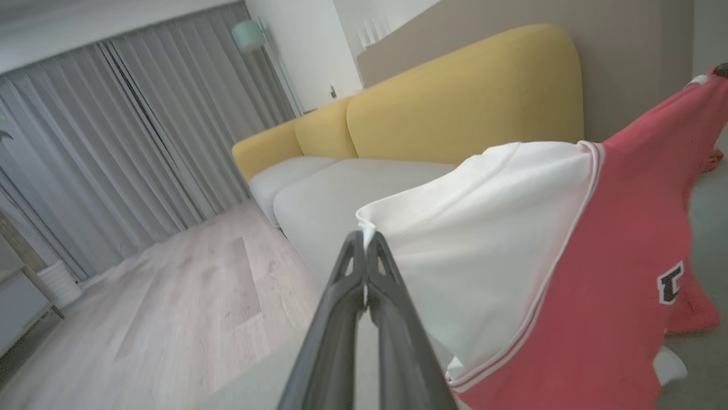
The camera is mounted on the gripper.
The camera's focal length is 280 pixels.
1. quick q: pixel (x=329, y=138) under 4.3 m from the cam? True or false?
True.
2. How much is the distance from pixel (x=329, y=138) to pixel (x=532, y=188)? Report lengths in meters. Digits only.
1.92
3. What is the depth value of pixel (x=89, y=65)? Report lengths in meters. Digits only.
2.58
4. What distance is pixel (x=96, y=234) from the camera at? Report lengths in meters. Digits only.
2.86
